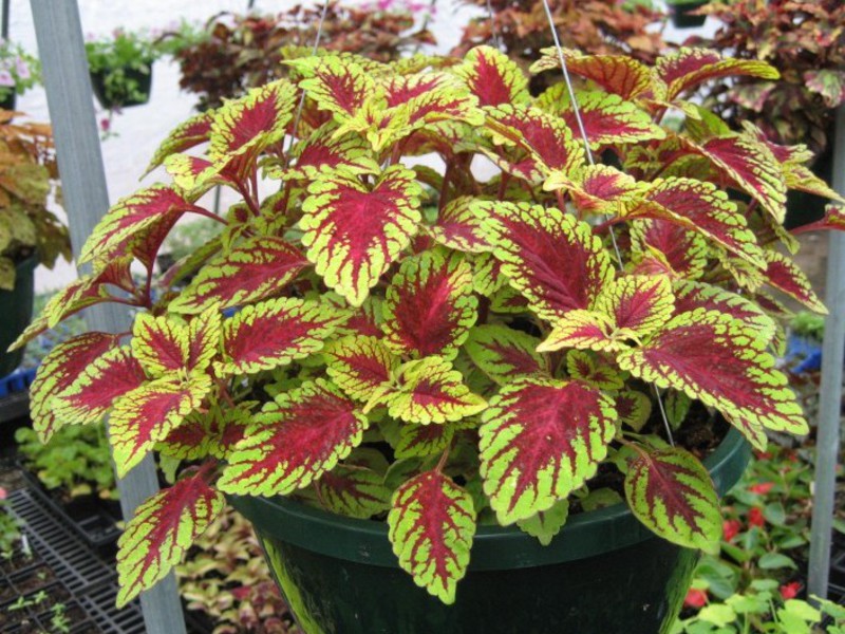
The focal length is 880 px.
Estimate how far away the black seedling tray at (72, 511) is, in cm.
216.6
